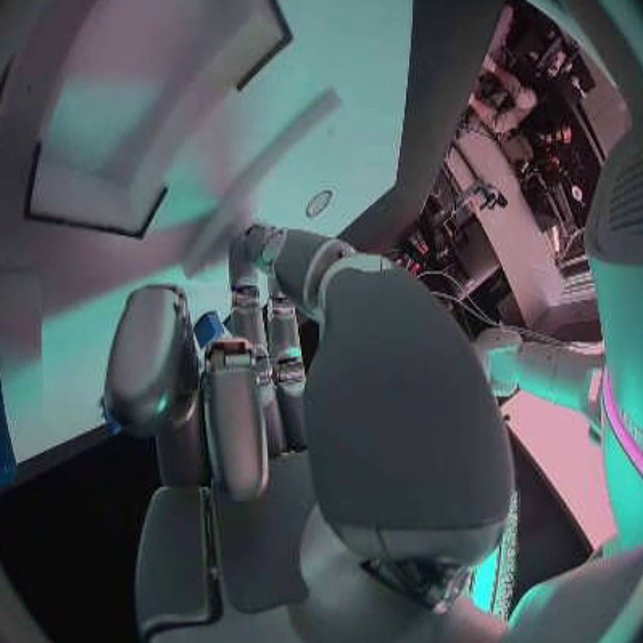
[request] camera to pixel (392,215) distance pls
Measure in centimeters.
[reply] 32.3 centimeters
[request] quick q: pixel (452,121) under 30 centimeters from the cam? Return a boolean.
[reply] True
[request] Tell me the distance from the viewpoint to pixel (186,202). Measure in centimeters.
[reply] 7.6 centimeters
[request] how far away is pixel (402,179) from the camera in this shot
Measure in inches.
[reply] 8.8 inches
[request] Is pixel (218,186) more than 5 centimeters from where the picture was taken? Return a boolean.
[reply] True
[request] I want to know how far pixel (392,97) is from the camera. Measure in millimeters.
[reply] 100 millimeters
